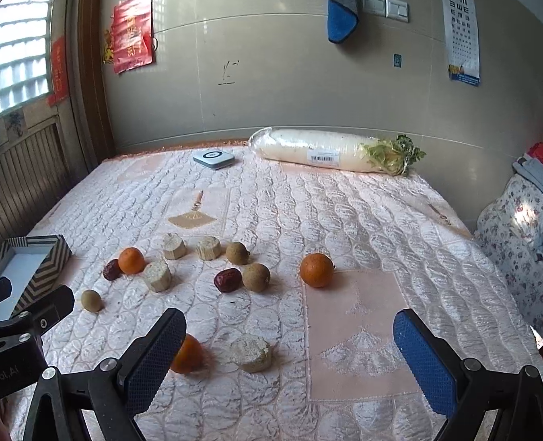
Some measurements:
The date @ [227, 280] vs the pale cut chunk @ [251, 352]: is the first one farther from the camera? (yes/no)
Yes.
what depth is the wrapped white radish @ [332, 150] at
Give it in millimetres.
431 mm.
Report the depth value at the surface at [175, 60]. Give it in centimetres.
64.9 cm.
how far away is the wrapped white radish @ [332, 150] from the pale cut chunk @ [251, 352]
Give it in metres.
0.370 m.
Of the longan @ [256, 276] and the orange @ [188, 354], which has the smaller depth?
The orange.
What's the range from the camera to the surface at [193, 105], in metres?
0.742 m.
